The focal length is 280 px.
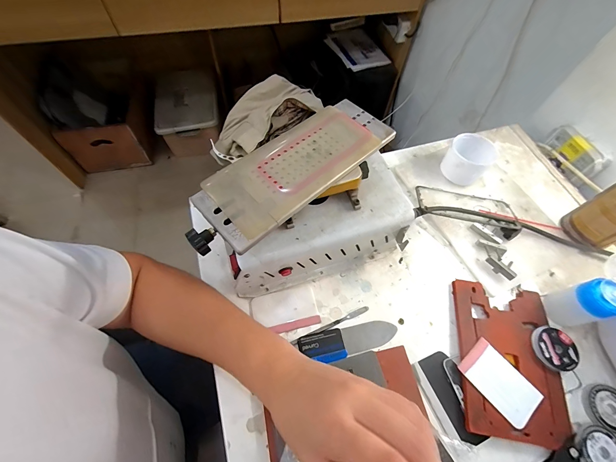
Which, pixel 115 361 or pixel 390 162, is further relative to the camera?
pixel 390 162

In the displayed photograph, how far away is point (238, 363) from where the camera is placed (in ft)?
0.835

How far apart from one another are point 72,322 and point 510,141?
26.15 inches

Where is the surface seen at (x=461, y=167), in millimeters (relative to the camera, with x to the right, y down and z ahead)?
(227, -94, 421)

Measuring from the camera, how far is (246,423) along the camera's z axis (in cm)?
30.0

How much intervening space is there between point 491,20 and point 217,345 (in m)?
0.842

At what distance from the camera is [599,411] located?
0.309m

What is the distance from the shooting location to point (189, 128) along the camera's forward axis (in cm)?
123.0

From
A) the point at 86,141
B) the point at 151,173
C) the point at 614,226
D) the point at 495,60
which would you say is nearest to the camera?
the point at 614,226

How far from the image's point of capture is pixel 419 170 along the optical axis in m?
0.456

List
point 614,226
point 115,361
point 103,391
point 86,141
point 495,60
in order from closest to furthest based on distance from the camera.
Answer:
point 103,391
point 115,361
point 614,226
point 495,60
point 86,141

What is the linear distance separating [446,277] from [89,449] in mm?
408

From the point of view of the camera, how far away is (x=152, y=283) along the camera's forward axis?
0.318 m

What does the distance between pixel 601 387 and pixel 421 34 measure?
3.486 ft

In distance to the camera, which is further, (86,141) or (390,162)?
(86,141)

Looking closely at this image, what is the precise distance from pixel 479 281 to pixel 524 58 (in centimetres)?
58.5

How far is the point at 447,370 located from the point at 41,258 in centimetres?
41.6

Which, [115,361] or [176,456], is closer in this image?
[115,361]

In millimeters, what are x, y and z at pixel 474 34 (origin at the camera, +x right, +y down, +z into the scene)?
(383, -451, 652)

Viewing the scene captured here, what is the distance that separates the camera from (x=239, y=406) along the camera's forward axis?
0.304 meters

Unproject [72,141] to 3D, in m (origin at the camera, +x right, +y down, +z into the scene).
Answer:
(-0.953, -0.362, 1.149)

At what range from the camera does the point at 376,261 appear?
39.0 cm

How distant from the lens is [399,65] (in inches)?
42.75
